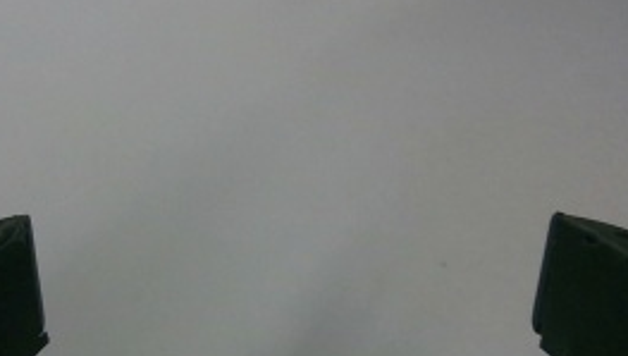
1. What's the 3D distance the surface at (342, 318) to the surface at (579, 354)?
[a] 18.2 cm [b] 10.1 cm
b
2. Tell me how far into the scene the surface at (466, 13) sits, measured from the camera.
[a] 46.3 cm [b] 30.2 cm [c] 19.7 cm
b
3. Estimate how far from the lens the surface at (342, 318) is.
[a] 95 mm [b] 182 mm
b
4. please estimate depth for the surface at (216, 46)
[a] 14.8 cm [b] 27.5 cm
b
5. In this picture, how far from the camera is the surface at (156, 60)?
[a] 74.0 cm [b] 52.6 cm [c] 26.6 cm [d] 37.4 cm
c
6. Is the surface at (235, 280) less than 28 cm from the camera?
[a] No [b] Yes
b
